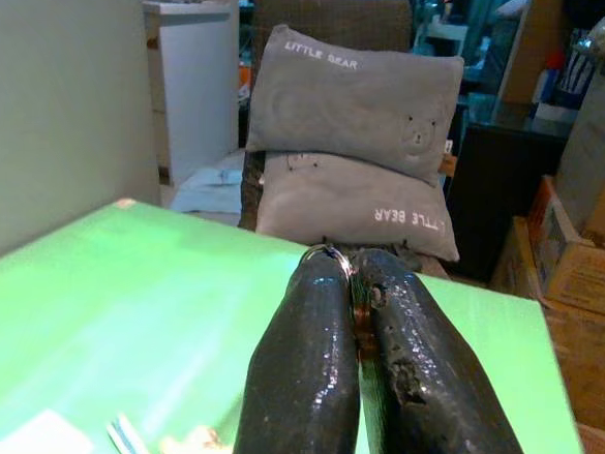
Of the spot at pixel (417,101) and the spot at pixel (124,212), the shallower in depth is the spot at pixel (124,212).
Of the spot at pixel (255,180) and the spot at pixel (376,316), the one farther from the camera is the spot at pixel (255,180).
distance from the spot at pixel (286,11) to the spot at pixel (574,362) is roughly 931 mm
